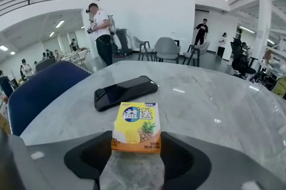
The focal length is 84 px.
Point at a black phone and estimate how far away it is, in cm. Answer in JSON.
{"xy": [126, 92], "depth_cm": 19.5}
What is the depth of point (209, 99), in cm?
16.3
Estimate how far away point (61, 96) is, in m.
0.216
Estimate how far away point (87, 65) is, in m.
2.994
